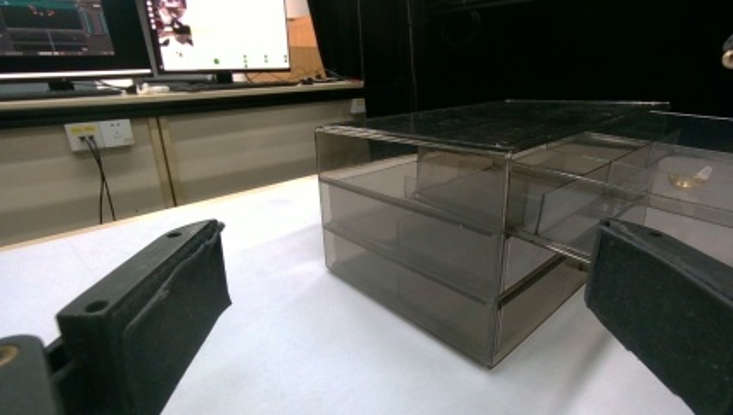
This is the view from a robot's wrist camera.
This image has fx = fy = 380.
**From the surface at (44, 52), how far is the surface at (4, 170)? Tell me briefly.**
It comes to 0.308 m.

**depth from camera for the surface at (4, 170)
Tell me briefly.**
About 0.917 m from the camera.

**What's the range from the camera to the surface at (44, 52)? Tell me briefly.**
0.864 m.

**I need to know which of the surface at (524, 218) and the surface at (89, 172) is farther from the camera. Tell me briefly.**
The surface at (89, 172).

**Between the surface at (89, 172) and the surface at (524, 218), how far is it? Tell me briefly.**
Best guess: 1.194 m.

